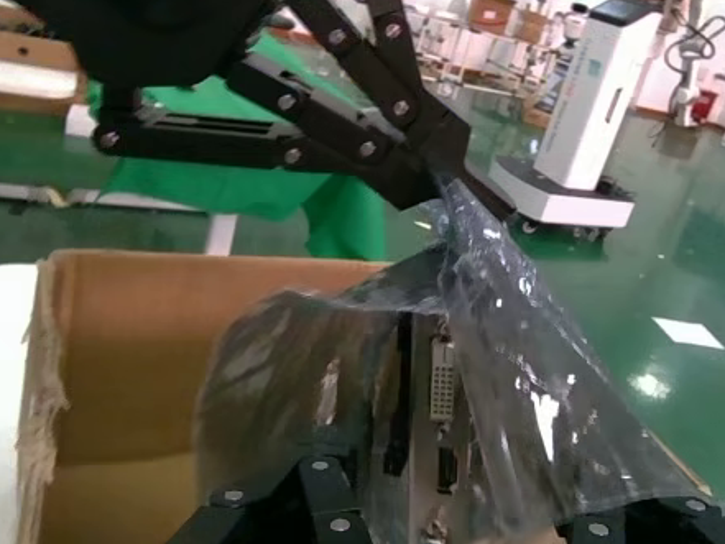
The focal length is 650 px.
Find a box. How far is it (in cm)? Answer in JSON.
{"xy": [490, 10], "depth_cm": 573.1}
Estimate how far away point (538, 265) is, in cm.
288.2
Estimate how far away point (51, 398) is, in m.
0.28
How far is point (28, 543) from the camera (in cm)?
22.2
